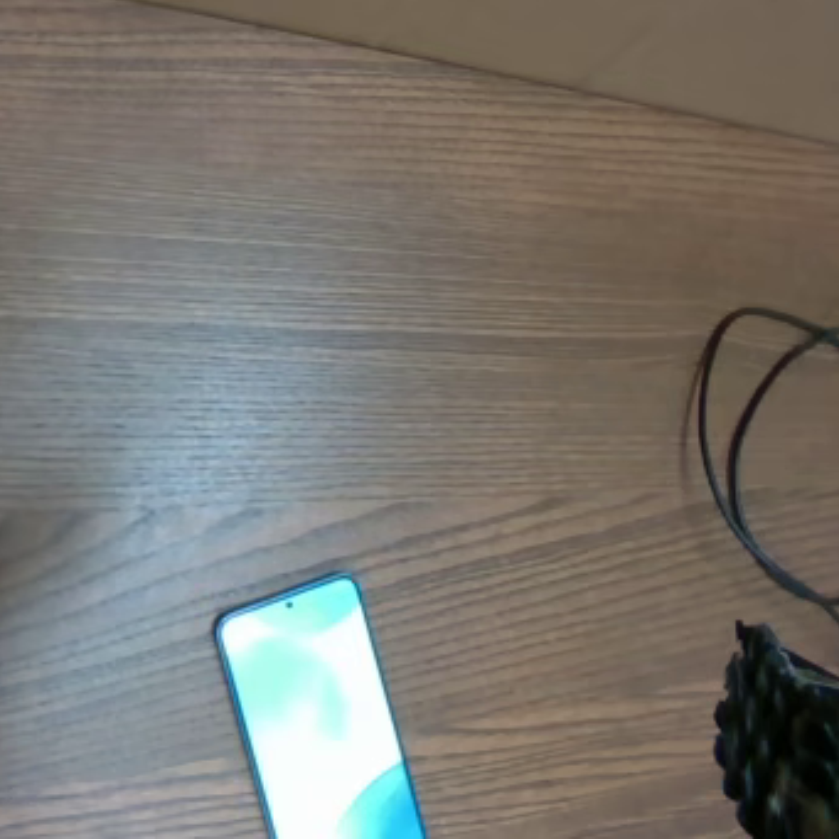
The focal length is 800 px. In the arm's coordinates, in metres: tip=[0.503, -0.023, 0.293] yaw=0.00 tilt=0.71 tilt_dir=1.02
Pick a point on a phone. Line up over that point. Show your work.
Phone: at (294, 640)
Where the gripper would land: (83, 546)
Offset right in the image ≈ 0.099 m
Offset up in the image ≈ -0.046 m
Image right, in the arm's axes = (cos(yaw), sin(yaw)) = (cos(0.00), sin(0.00)) = (1.000, 0.000)
Image up, in the arm's axes = (-sin(yaw), cos(yaw)) = (0.000, 1.000)
Move = offset right · image right + offset up · image up = 0.099 · (1.000, 0.000) + (-0.046) · (0.000, 1.000) = (0.099, -0.046) m
Target = tip + move = (0.503, -0.023) + (0.099, -0.046) = (0.602, -0.069) m
Length of the move = √(0.099² + (-0.046)²) = 0.109 m
Already lined up (within 0.02 m)? 0.109 ≥ 0.02, so no
